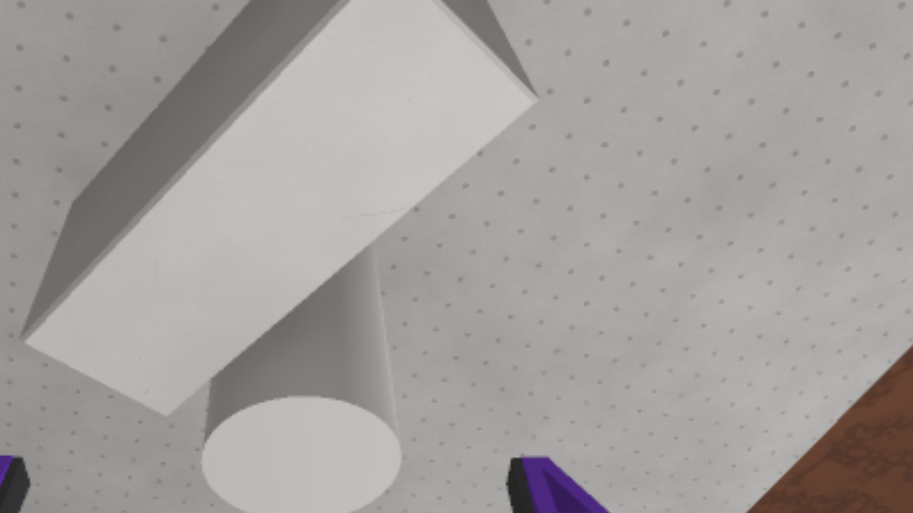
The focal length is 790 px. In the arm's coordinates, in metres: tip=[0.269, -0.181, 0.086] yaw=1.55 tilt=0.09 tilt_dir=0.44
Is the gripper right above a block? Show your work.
Block: at (279, 155)
Going straight down, the gripper lands at: (277, 223)
Gap right in the image ≈ 0.001 m
Gap up in the image ≈ 0.019 m
Image right, in the arm's axes = (cos(yaw), sin(yaw)) = (cos(1.55), sin(1.55)) = (0.021, 1.000)
Image up, in the arm's axes = (-sin(yaw), cos(yaw)) = (-1.000, 0.021)
Move = gap right × image right + gap up × image up = 0.001 × (0.021, 1.000) + 0.019 × (-1.000, 0.021) = (-0.019, 0.001) m
New position = tip + move = (0.269, -0.181) + (-0.019, 0.001) = (0.250, -0.180) m
Distance to move = √((-0.019)² + 0.001²) = 0.019 m
Lined up (within 0.02 m)? 0.019 < 0.02, so yes
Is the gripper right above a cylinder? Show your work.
Cylinder: at (309, 408)
Going straight down, the gripper lands at: (277, 223)
Gap right in the image ≈ 0.007 m
Gap up in the image ≈ -0.045 m
Image right, in the arm's axes = (cos(yaw), sin(yaw)) = (cos(1.55), sin(1.55)) = (0.021, 1.000)
Image up, in the arm's axes = (-sin(yaw), cos(yaw)) = (-1.000, 0.021)
Move = gap right × image right + gap up × image up = 0.007 × (0.021, 1.000) + (-0.045) × (-1.000, 0.021) = (0.045, 0.006) m
New position = tip + move = (0.269, -0.181) + (0.045, 0.006) = (0.314, -0.175) m
Distance to move = √(0.045² + 0.006²) = 0.045 m
Lined up (within 0.02 m)? 0.045 ≥ 0.02, so no
